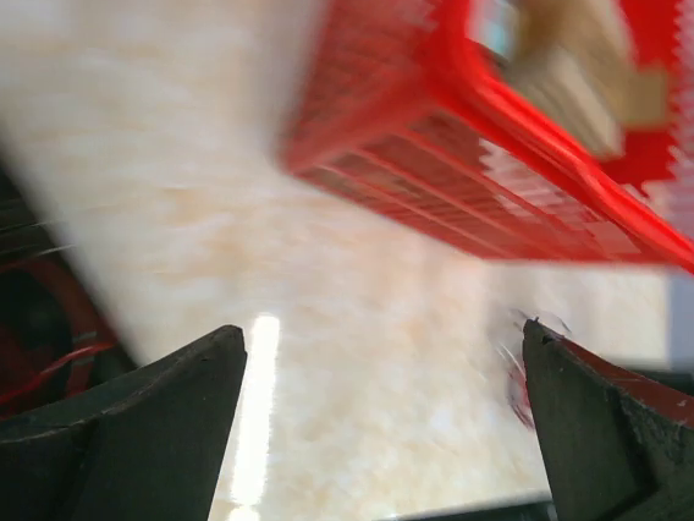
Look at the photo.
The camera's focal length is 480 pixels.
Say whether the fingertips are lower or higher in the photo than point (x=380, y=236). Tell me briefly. The fingertips are lower in the photo.
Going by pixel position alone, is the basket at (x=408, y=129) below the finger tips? No.
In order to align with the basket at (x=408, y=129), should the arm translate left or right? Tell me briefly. Right, I think.
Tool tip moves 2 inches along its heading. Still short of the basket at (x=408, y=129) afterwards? yes
